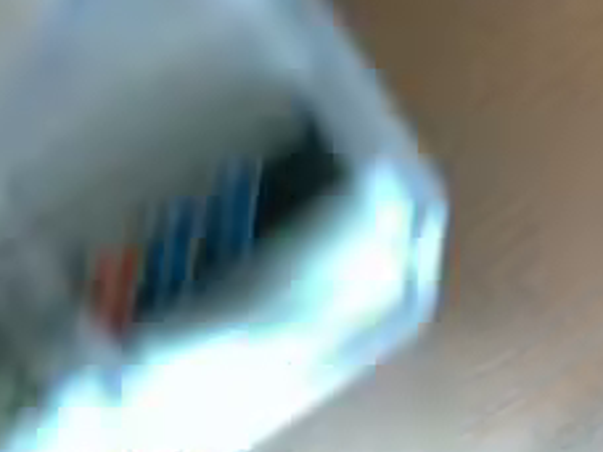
Q1. Distance from the point at column 498, row 104 to the point at column 96, row 450?
[A] 66 millimetres
[B] 113 millimetres
A1. B

Q2. I'd like the distance from the camera to the point at column 390, row 310.
[A] 1247 millimetres
[B] 173 millimetres
[C] 646 millimetres
[D] 334 millimetres
A2. B

Q3. In this photo, does the point at column 398, row 334 lie less than 300 millimetres from the point the shot was taken from?
[A] Yes
[B] No
A3. A

Q4. Distance from camera: which is greater, the point at column 96, row 450 or the point at column 498, row 104?
[A] the point at column 96, row 450
[B] the point at column 498, row 104
A4. B

Q5. Determine whether the point at column 313, row 445 is located at a distance greater than 290 millimetres from the camera.
[A] Yes
[B] No
A5. B

Q6. Give me the depth of the point at column 540, row 212.
[A] 392 millimetres
[B] 192 millimetres
A6. B

Q7. Guess how far the point at column 263, row 260 is from the lens.
[A] 106 millimetres
[B] 169 millimetres
A7. B

